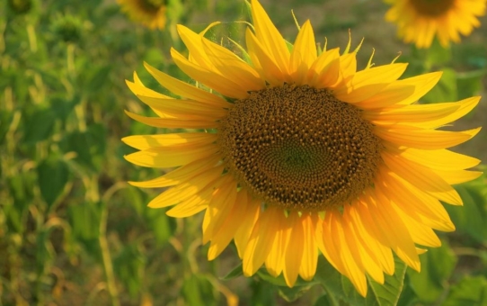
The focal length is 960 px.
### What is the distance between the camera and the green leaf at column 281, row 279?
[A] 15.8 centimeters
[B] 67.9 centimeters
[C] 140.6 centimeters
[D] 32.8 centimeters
B

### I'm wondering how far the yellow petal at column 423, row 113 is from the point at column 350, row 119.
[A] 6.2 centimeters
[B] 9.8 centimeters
A

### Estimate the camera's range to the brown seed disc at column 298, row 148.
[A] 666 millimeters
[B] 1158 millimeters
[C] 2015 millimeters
A

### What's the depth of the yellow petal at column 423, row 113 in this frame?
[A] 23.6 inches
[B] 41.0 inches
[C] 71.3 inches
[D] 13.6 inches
A

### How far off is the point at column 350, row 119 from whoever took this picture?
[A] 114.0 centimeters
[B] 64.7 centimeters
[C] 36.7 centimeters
B

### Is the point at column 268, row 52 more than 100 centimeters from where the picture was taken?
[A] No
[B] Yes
A

